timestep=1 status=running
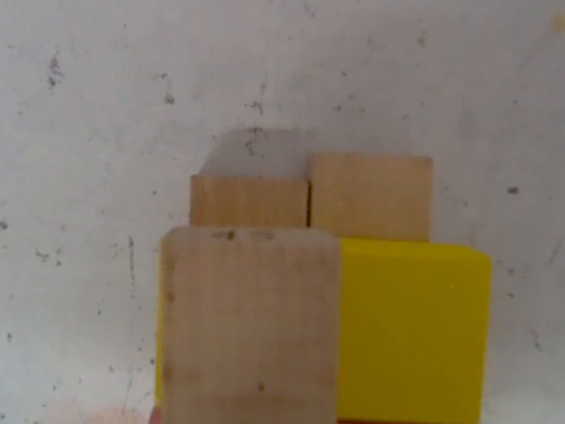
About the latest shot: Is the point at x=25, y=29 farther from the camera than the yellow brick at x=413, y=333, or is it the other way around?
point at x=25, y=29

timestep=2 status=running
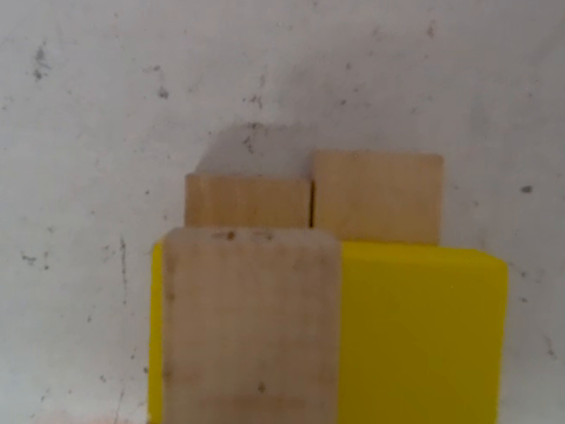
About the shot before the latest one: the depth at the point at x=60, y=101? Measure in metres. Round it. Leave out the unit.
0.13

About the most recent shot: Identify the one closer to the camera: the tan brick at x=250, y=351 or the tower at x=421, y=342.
tan brick

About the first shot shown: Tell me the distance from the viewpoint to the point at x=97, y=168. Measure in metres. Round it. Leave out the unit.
0.13

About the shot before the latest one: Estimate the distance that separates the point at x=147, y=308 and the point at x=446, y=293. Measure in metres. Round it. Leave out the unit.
0.07

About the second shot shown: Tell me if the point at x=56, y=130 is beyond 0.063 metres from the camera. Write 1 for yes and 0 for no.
1

